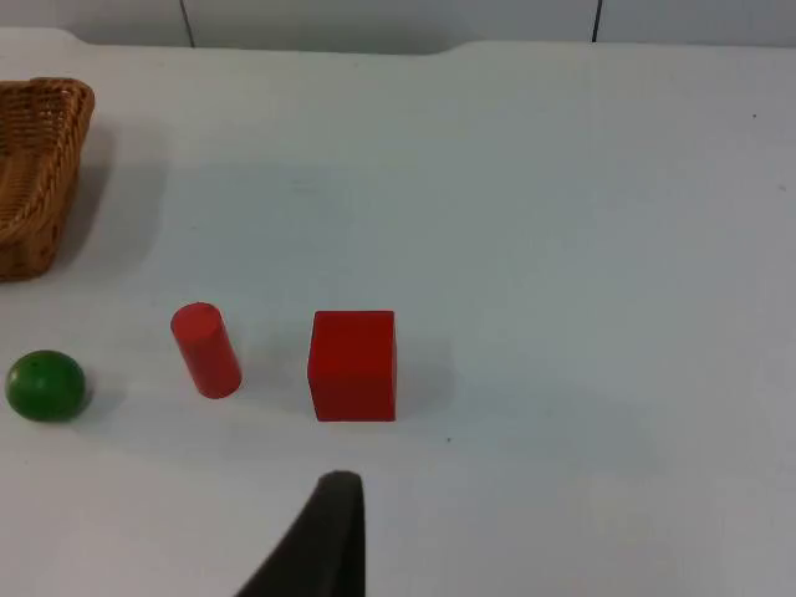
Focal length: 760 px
With axes x right, y up, z backward, give the vector in mm that goes from the camera to the cylinder.

(-113, -2, -432)

Provide the 3D position vector of the green ball in the camera's frame, axes x right, y up, z backward, in mm.

(-200, -36, -437)

